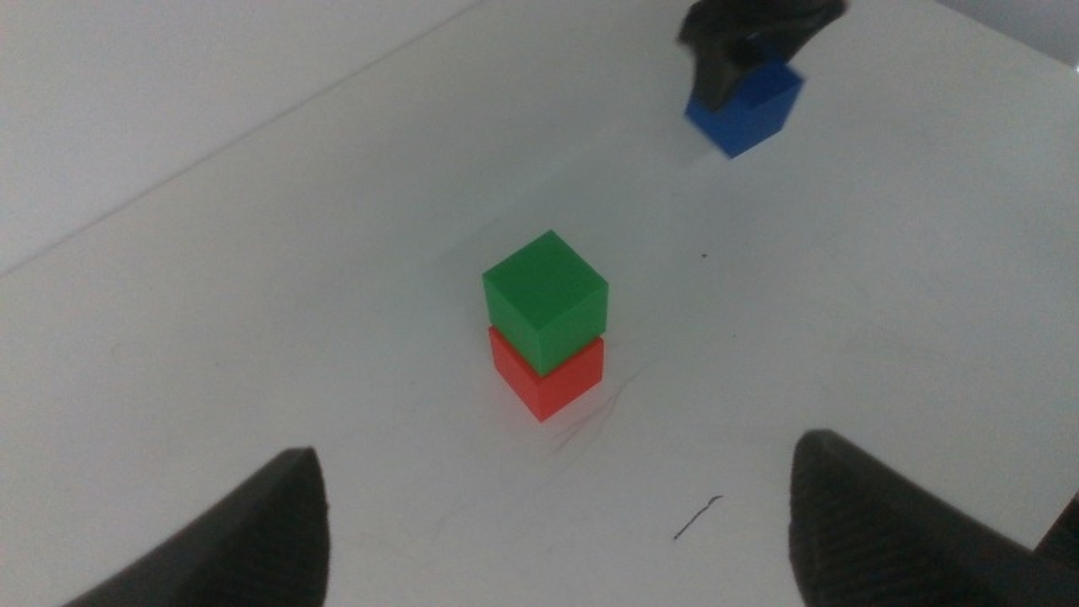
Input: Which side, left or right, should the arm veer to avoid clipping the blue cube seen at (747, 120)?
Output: left
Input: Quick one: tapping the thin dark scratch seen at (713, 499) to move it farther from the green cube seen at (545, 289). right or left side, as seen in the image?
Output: left
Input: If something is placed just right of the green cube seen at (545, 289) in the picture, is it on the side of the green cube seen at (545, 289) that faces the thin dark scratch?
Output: yes
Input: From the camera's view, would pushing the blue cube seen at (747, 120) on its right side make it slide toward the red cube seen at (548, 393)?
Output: yes
